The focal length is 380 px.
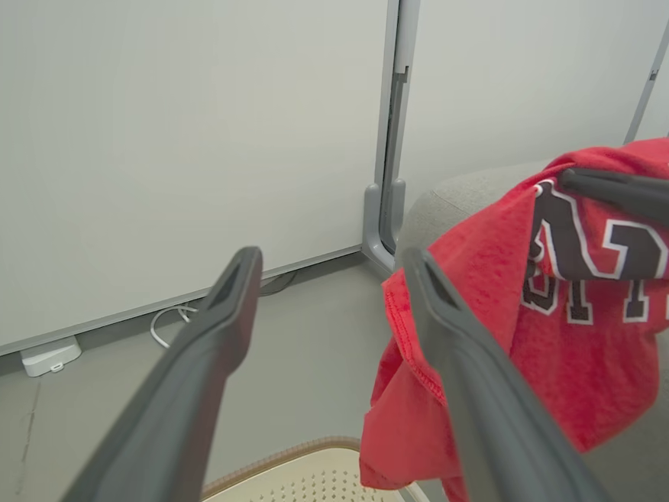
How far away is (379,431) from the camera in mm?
198

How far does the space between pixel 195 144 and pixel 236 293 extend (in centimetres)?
63.9

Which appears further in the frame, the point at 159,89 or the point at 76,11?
the point at 159,89

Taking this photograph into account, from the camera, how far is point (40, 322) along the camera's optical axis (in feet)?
2.200

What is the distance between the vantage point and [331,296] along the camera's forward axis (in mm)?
907

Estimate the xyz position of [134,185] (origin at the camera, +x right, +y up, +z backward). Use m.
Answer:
(-0.342, 0.113, -0.636)

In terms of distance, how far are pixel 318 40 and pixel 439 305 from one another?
2.328ft

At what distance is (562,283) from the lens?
0.573ft

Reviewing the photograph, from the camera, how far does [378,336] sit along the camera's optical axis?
0.793 metres

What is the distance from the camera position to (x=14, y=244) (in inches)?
23.36

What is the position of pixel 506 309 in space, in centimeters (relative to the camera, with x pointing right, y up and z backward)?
(7.5, -2.6, -16.2)

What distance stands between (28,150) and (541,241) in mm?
680

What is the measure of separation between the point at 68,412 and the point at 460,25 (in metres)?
1.067

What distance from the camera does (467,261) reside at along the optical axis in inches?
6.64

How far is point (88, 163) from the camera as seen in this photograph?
588 millimetres

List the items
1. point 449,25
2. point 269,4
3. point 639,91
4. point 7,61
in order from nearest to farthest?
point 7,61 → point 269,4 → point 449,25 → point 639,91

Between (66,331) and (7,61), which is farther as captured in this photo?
(66,331)
